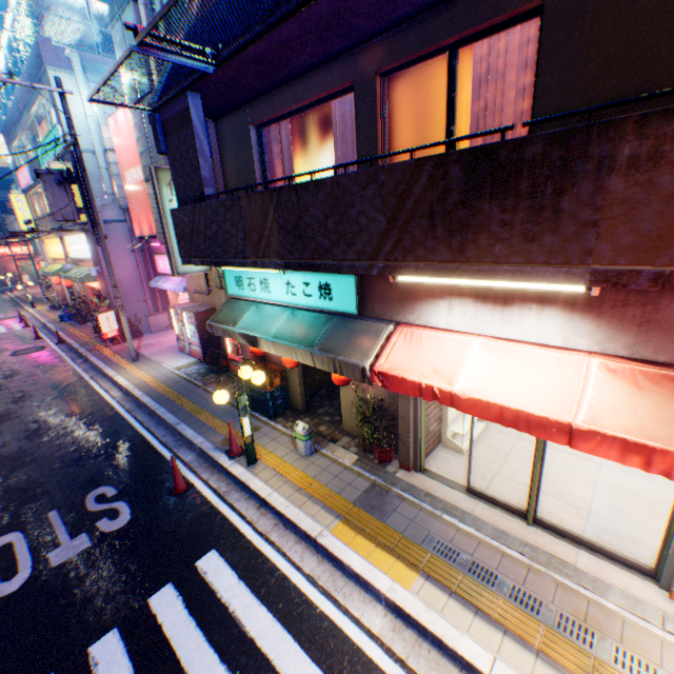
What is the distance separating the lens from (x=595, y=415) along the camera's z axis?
11.3 ft

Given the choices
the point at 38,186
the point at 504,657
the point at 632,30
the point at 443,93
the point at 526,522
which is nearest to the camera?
the point at 632,30

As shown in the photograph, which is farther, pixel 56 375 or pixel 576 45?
pixel 56 375

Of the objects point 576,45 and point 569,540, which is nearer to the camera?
point 576,45

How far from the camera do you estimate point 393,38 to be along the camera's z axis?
4582 mm

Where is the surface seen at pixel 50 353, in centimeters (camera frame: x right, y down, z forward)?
(-1425, 81, 1673)

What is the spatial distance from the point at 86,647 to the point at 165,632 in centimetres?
100

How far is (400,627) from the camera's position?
439 centimetres

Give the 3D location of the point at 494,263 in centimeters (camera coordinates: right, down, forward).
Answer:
(152, -71, 325)

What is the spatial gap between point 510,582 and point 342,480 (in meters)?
3.11

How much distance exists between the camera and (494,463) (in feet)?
22.5

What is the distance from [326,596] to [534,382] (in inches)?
162

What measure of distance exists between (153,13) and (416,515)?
622 inches

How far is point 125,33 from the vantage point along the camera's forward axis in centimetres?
1148

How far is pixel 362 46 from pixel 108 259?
12.1m

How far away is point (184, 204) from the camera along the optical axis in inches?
285

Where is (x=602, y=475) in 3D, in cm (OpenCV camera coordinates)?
(503, 262, 637)

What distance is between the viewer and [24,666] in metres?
4.28

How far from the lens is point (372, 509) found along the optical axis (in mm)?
5988

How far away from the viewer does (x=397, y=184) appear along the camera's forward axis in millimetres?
3695

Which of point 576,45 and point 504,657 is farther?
point 504,657

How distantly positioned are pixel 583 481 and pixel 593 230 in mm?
5635

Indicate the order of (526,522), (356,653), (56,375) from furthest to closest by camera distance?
(56,375), (526,522), (356,653)
